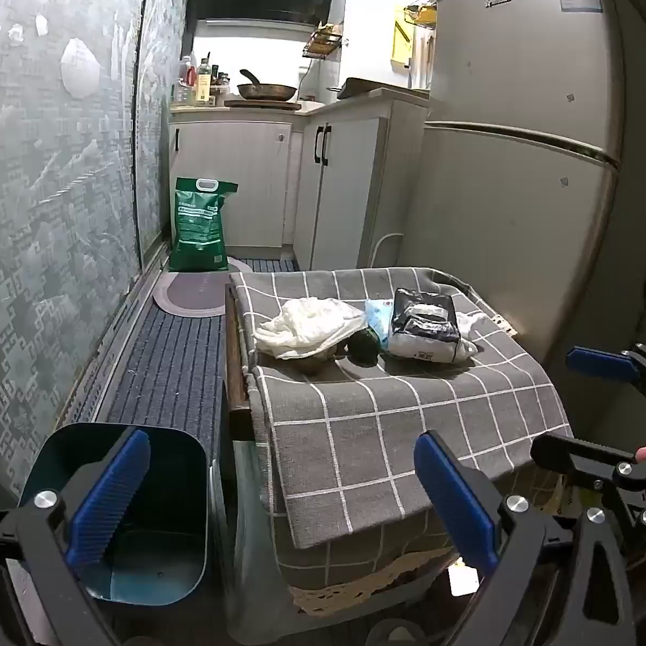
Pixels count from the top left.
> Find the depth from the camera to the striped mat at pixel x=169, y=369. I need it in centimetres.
About 89.2 centimetres
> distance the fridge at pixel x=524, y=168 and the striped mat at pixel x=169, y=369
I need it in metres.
About 0.905 metres
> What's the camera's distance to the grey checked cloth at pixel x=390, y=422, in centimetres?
About 19.3 centimetres
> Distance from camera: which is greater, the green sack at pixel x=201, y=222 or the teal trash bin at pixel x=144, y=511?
The green sack
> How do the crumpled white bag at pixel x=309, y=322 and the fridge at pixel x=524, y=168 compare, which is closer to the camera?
The crumpled white bag
